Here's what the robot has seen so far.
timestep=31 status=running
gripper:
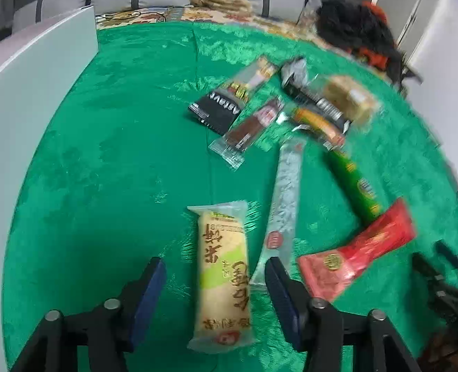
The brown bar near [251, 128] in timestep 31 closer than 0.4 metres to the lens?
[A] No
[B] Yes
B
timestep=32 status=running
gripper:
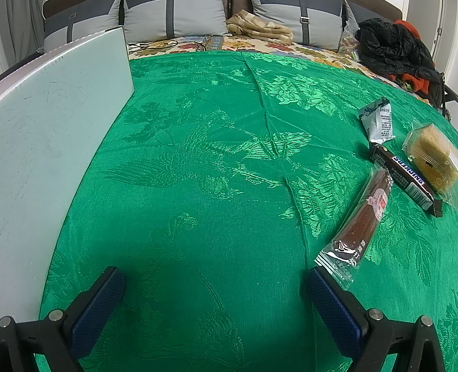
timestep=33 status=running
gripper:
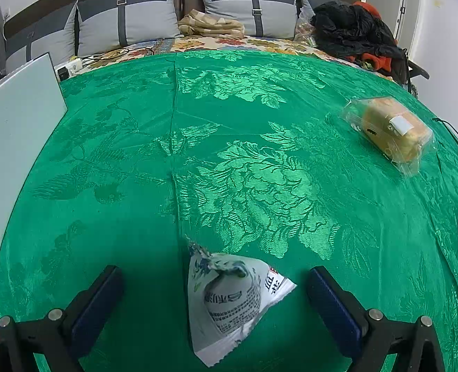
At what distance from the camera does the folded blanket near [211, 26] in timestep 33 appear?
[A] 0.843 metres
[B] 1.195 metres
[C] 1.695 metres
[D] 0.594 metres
A
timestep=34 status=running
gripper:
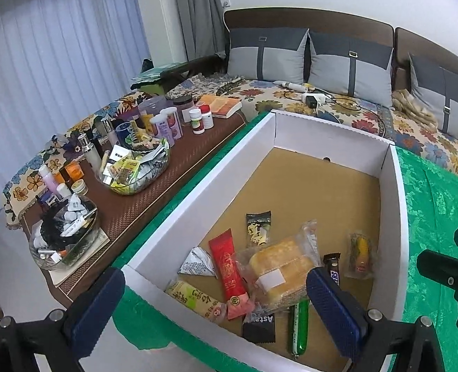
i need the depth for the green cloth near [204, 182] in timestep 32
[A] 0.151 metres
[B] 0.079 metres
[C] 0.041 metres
A
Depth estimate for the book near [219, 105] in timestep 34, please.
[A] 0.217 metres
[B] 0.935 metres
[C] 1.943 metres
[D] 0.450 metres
B
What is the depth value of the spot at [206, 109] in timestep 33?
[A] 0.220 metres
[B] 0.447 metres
A
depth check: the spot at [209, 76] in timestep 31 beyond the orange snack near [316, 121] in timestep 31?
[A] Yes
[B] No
A
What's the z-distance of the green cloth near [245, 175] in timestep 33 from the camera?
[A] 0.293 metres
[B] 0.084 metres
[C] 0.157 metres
C
